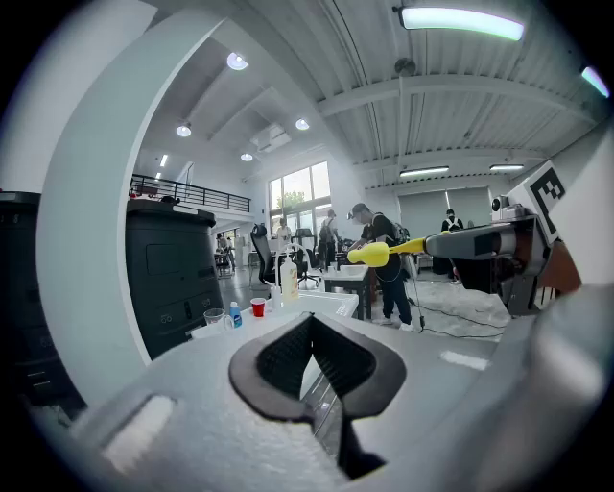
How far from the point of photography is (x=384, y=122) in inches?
66.92

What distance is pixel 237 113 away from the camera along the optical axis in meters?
3.465

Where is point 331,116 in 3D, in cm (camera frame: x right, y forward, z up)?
(30.1, 163.3, 172.0)

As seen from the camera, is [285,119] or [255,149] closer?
[285,119]

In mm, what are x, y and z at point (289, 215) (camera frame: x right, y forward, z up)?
(-861, 6022, 1069)

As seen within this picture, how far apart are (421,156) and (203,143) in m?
6.979

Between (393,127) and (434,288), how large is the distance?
10.508 feet

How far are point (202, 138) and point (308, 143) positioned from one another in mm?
4114

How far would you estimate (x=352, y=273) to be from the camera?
144.5 cm

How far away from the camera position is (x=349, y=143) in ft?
7.685

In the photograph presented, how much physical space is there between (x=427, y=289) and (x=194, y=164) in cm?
814.8

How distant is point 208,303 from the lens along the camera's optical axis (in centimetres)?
64.6

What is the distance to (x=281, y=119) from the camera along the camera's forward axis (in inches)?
155.75

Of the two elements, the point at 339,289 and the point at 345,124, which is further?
the point at 345,124

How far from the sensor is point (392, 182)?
3965mm

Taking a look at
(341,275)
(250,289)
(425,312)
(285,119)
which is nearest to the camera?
(341,275)

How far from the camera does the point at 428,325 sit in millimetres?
1455
